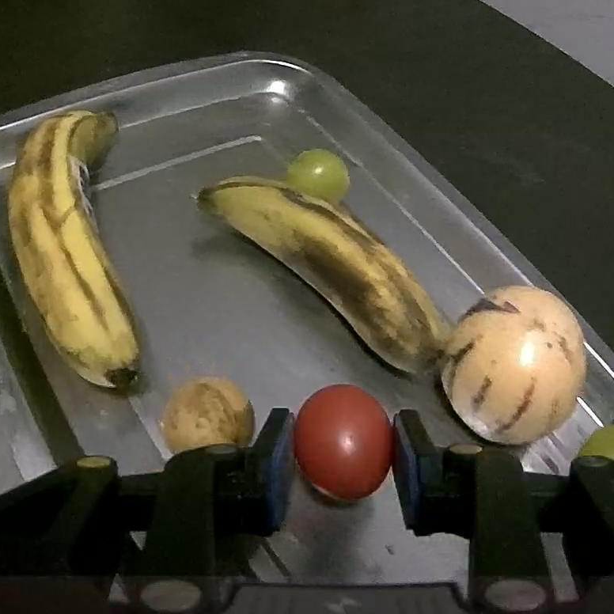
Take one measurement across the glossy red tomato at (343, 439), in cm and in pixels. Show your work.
Real size ≈ 3.3 cm
Endpoints: (343, 384), (343, 502)
Size in the image = 502 - 384 = 118 px
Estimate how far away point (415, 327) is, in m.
0.192
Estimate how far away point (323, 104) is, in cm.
29.0
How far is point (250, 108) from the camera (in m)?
0.288
